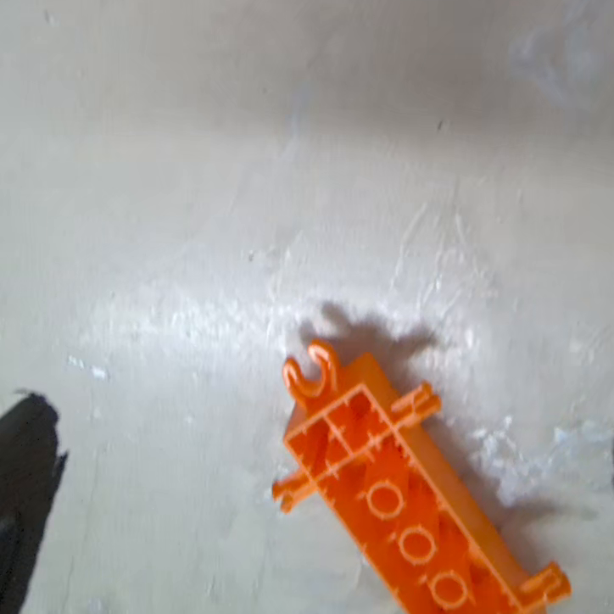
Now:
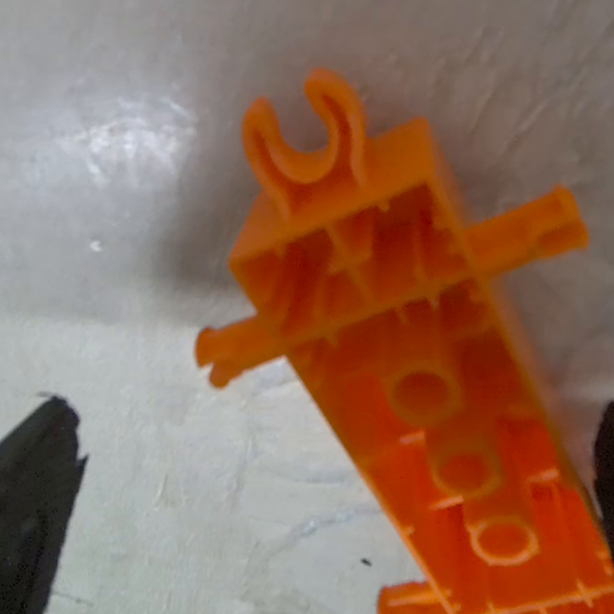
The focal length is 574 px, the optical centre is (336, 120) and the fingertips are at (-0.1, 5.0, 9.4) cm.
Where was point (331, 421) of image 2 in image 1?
[342, 522]
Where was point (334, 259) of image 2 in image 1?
[330, 433]
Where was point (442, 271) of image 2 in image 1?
[379, 431]
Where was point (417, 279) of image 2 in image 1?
[369, 437]
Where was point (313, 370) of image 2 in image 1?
[329, 494]
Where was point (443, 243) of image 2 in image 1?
[377, 417]
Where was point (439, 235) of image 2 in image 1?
[374, 413]
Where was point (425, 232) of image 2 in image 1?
[368, 413]
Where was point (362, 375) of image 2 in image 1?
[353, 493]
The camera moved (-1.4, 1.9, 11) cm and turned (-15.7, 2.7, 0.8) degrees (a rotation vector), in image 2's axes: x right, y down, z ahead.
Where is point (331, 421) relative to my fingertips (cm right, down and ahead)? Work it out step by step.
Same point in image 1: (342, 522)
Lens distortion: small, but non-square pixels can throw off triangulation
Depth ≈ 8.3 cm
Right of the camera ≈ -0.1 cm
Down from the camera ≈ 4.1 cm
Offset = (right, down, depth) - fingertips = (-0.1, 4.1, 8.3) - (-0.1, 5.0, 9.4) = (0.0, -0.9, -1.1) cm
Would the fingertips close on that exact spot? maybe
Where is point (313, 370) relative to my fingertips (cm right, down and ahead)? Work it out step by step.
Same point in image 1: (329, 494)
Lens distortion: small, but non-square pixels can throw off triangulation
Depth ≈ 8.2 cm
Right of the camera ≈ -0.3 cm
Down from the camera ≈ 3.3 cm
Offset = (right, down, depth) - fingertips = (-0.3, 3.3, 8.2) - (-0.1, 5.0, 9.4) = (-0.2, -1.7, -1.2) cm
Would the fingertips close on that exact spot? no
